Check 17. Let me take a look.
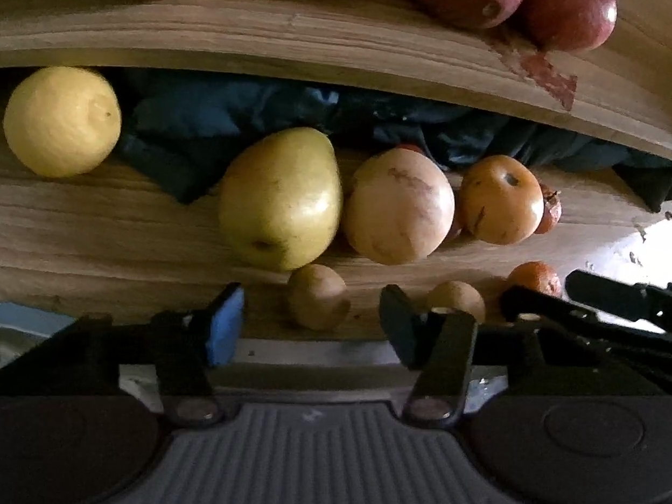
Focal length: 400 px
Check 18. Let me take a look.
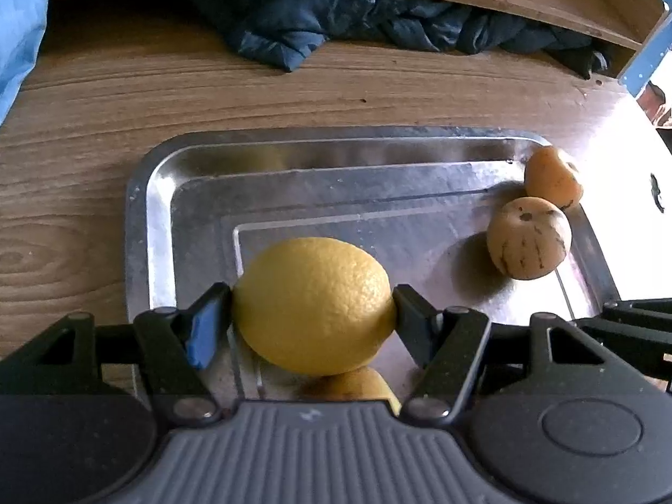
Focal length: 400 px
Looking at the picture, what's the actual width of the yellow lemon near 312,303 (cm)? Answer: 5.7 centimetres.
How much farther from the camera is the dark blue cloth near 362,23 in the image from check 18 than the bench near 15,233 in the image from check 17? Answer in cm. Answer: 13.9 centimetres.
